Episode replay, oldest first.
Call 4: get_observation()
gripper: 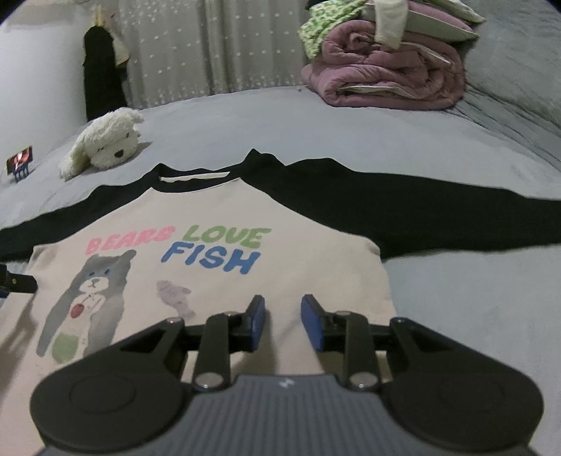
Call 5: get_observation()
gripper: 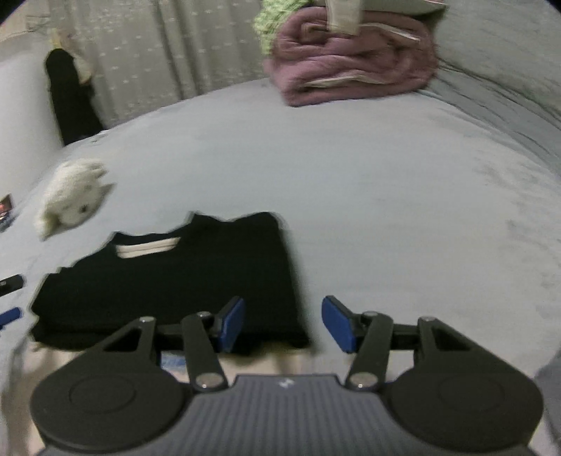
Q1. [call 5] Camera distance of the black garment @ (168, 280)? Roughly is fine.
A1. 0.26 m

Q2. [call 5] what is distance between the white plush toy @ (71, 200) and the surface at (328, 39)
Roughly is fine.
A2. 0.78 m

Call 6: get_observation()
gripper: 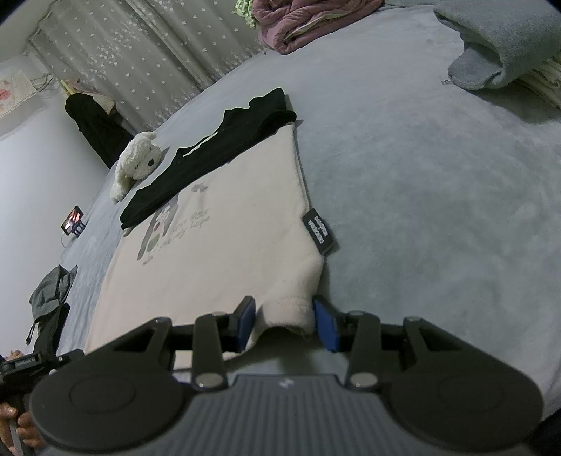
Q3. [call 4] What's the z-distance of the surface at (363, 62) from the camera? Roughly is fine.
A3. 0.65 m

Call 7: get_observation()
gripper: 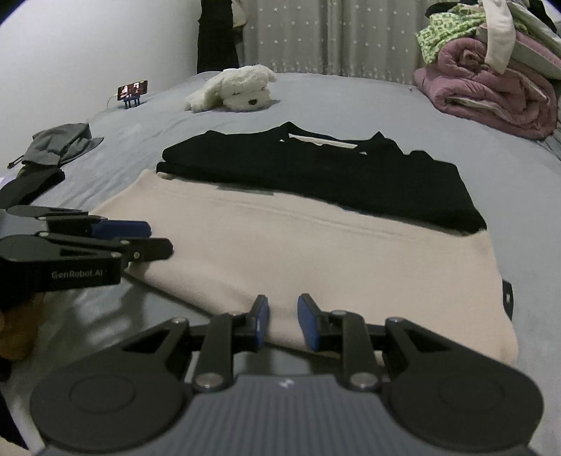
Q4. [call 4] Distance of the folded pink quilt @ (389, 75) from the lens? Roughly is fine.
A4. 0.65 m

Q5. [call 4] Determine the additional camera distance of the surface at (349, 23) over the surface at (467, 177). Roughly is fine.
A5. 0.29 m

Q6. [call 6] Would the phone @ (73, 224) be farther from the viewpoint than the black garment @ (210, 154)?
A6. Yep

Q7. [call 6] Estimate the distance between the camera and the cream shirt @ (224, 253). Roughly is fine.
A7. 0.23 m

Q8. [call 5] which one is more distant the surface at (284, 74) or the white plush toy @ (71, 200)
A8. The surface at (284, 74)

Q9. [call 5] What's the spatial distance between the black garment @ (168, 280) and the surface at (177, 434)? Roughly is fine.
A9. 0.25 m

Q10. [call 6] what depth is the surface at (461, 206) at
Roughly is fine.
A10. 0.13 m

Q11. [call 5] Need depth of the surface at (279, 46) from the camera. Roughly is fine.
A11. 0.61 m

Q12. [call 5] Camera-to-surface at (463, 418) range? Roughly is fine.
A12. 0.04 m

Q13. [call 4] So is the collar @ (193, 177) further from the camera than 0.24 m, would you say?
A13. Yep

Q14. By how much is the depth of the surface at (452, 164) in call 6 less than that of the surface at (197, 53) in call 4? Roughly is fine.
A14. 1.61 m

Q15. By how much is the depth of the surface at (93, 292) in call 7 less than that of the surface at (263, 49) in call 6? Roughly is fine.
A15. 1.80 m

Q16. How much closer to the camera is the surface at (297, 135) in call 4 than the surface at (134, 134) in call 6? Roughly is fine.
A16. 1.87 m

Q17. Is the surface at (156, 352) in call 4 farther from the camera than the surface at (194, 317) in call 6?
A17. Nope

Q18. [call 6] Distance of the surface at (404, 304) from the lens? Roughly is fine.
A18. 0.13 m

